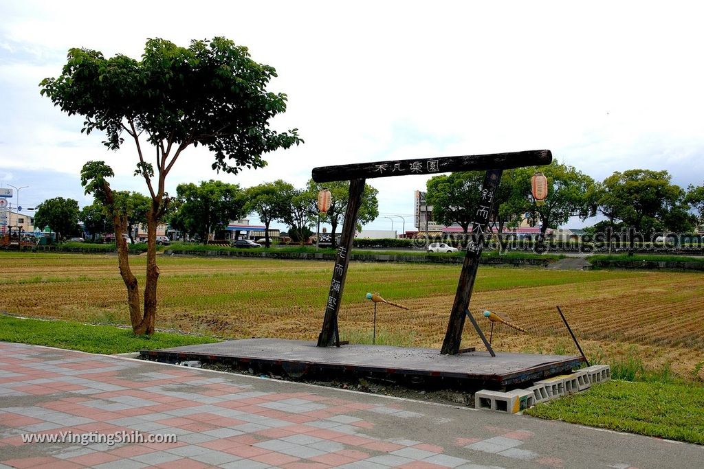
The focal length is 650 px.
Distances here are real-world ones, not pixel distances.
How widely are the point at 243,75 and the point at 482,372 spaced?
7754 millimetres

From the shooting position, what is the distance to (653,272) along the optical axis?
148 feet

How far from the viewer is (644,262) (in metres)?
46.9

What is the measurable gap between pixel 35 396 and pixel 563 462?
18.6 ft

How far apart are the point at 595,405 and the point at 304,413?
3187mm

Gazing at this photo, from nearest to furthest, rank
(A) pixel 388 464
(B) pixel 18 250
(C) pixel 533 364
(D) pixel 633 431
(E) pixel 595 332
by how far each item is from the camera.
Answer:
(A) pixel 388 464, (D) pixel 633 431, (C) pixel 533 364, (E) pixel 595 332, (B) pixel 18 250

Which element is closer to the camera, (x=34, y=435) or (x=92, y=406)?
(x=34, y=435)

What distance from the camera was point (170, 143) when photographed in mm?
12977

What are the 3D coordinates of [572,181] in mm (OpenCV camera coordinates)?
(19514, -4688, 57531)

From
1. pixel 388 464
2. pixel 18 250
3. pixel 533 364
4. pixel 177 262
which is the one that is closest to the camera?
pixel 388 464

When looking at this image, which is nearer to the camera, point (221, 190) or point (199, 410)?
point (199, 410)

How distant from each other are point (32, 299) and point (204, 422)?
55.3 feet

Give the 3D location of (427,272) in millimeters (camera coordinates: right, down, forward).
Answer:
(5043, 2510, 43125)

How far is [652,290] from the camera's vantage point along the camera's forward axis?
96.2 ft

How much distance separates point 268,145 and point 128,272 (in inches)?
149

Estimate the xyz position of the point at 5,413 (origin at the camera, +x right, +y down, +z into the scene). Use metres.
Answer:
(-3.47, 1.80, 6.52)

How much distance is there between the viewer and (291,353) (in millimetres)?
9836

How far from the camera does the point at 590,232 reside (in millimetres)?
69875

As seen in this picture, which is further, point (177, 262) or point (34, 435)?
point (177, 262)

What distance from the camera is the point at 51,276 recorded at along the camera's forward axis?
31859 mm

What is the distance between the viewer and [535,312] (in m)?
20.0

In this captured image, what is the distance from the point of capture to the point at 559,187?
57.2m

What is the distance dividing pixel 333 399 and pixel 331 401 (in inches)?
3.4
